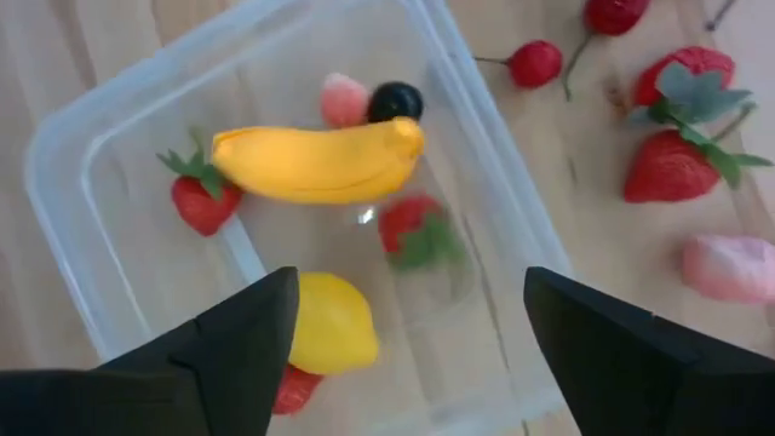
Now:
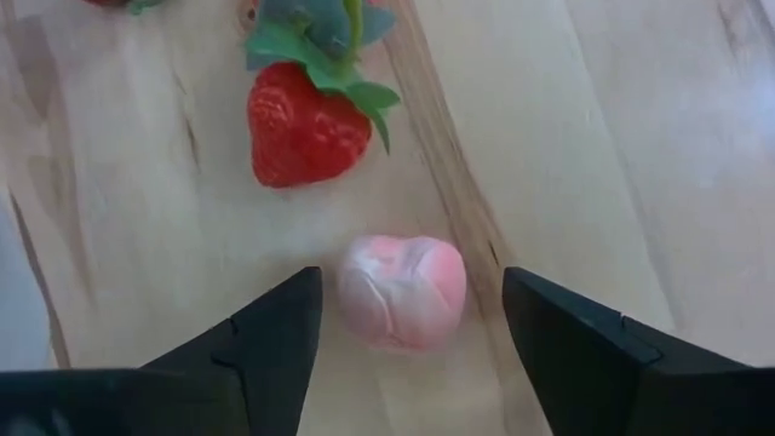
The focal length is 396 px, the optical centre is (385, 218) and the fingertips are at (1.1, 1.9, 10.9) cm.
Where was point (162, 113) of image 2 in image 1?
[553, 154]
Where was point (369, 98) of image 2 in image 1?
[733, 158]
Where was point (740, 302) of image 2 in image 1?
out of view
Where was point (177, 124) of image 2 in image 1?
[562, 160]
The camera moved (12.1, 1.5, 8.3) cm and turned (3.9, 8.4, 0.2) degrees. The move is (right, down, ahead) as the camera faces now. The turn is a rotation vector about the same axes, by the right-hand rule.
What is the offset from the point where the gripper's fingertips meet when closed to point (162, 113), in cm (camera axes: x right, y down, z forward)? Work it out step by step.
Match in image 1: (553, 154)
Lens distortion: small
Without the rotation = (553, 154) rotated by (-3.9, -8.4, -0.2) degrees = (487, 183)
Disparity in x = 487 - 162 = 325 px
Pixels from centre = 487 - 385 = 102 px
Depth = (focal length * move right - pixels from centre * move ahead) / disparity = (396 * 12.1 - 102 * 8.3) / 325 = (4791.6 - 846.6) / 325 = 3945 / 325 = 12.1 cm
Right of the camera = (x - centre x) * depth / focal length = (162 - 385) * 12.1 / 396 = -6.8 cm
Down from the camera = (y - centre y) * depth / focal length = (113 - 218) * 12.1 / 396 = -3.2 cm
Offset = (right, down, depth) - fingertips = (-6.8, -3.2, 12.1) - (1.1, 1.9, 10.9) = (-7.9, -5.1, 1.2) cm
Between the fingers? no
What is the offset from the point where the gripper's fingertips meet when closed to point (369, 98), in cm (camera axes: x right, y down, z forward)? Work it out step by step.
Match in image 1: (733, 158)
Lens distortion: small
Without the rotation = (733, 158) rotated by (-3.9, -8.4, -0.2) degrees = (639, 189)
Disparity in x = 639 - 369 = 270 px
Pixels from centre = 639 - 385 = 254 px
Depth = (focal length * move right - pixels from centre * move ahead) / disparity = (396 * 12.1 - 254 * 8.3) / 270 = (4791.6 - 2108.2) / 270 = 2683.4 / 270 = 9.9 cm
Right of the camera = (x - centre x) * depth / focal length = (369 - 385) * 9.9 / 396 = -0.4 cm
Down from the camera = (y - centre y) * depth / focal length = (98 - 218) * 9.9 / 396 = -3.0 cm
Offset = (right, down, depth) - fingertips = (-0.4, -3.0, 9.9) - (1.1, 1.9, 10.9) = (-1.5, -4.9, -1.0) cm
Between the fingers? no
